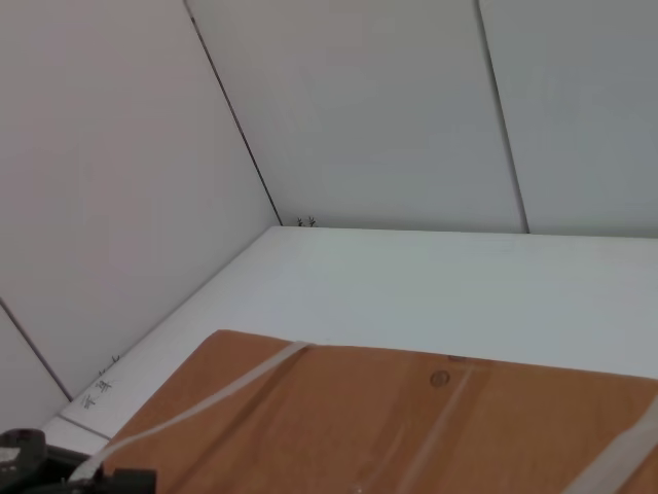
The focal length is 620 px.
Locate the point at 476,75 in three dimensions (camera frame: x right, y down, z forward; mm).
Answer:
(152, -187, 677)

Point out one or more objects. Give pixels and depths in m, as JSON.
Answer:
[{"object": "box", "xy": [411, 426], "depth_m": 0.529}, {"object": "table", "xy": [432, 283], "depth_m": 0.742}, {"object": "white strap", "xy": [207, 402], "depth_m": 0.657}]

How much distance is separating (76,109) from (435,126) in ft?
1.50

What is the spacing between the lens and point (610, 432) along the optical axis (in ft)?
1.50

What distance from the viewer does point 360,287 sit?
0.79m

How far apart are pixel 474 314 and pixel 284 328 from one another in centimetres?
24.2

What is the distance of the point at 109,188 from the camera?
33.48 inches

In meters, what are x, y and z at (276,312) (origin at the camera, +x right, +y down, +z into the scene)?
(-0.079, 0.084, 0.818)

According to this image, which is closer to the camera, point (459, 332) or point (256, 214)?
point (459, 332)

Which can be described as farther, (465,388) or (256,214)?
(256,214)

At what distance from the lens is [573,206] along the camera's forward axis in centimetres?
69.8

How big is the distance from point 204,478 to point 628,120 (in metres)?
0.52

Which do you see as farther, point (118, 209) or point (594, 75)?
point (118, 209)

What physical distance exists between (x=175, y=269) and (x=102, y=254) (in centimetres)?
11.9

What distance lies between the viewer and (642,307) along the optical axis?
0.58 m

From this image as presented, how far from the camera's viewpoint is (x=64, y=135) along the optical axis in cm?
79.7

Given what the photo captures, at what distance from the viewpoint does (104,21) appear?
824 mm

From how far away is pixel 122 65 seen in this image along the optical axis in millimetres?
848
